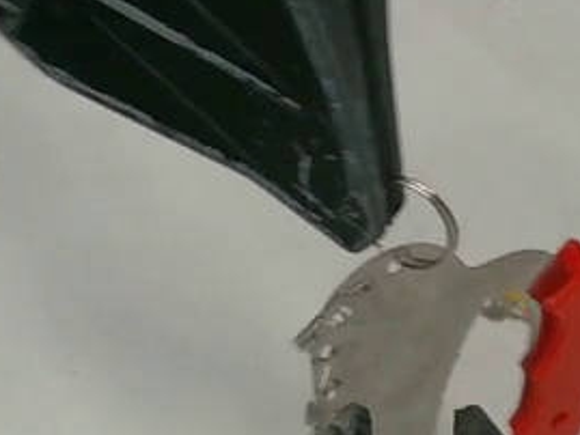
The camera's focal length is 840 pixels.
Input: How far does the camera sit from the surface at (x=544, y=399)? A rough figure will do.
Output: 9 inches
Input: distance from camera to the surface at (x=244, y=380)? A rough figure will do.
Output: 16 inches
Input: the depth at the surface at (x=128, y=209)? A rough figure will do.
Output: 19 inches
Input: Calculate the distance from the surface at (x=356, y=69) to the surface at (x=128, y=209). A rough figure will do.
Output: 14 inches
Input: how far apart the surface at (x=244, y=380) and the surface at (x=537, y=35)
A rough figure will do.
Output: 13 inches
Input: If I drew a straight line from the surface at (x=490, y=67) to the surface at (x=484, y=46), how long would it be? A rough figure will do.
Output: 1 inch
